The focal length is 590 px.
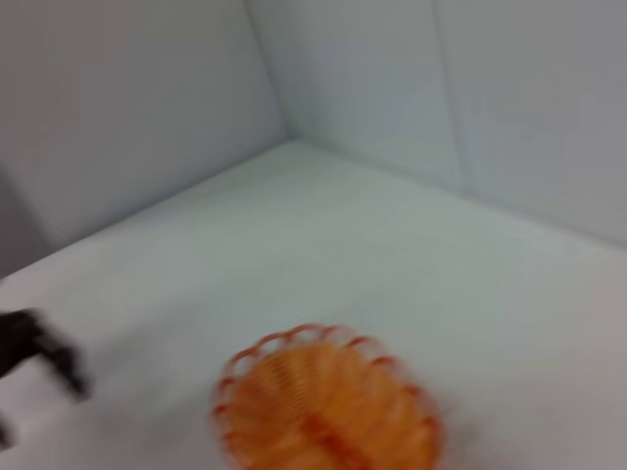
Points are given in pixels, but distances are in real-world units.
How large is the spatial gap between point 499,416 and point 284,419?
0.145 metres

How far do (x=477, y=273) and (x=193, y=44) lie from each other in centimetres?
54.5

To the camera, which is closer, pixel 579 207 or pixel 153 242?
pixel 579 207

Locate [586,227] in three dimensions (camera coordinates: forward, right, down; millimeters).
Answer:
(523, 233, -8)

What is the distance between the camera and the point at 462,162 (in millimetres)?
622

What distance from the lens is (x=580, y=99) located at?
1.523 feet

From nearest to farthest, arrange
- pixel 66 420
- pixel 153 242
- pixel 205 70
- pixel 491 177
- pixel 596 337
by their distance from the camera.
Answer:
pixel 596 337 < pixel 66 420 < pixel 491 177 < pixel 153 242 < pixel 205 70

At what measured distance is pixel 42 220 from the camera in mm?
828

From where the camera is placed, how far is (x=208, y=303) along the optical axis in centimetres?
60.5

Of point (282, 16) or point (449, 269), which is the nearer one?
point (449, 269)

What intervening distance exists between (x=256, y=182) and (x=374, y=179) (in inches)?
7.35

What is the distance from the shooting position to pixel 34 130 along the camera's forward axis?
0.778 metres

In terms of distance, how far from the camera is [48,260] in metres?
0.803

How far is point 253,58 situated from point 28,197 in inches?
14.74

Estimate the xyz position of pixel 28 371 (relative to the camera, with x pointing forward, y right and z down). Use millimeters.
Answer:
(589, -286, 133)

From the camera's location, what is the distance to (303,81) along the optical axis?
2.747 ft

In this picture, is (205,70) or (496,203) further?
(205,70)

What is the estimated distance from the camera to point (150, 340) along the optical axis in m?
0.578

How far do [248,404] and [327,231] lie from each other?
11.11 inches

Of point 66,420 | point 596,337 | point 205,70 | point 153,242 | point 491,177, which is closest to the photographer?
point 596,337

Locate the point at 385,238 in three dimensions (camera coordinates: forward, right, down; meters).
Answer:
(0.620, 0.068, 0.002)

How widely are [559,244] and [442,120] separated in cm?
17.6

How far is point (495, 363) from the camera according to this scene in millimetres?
432
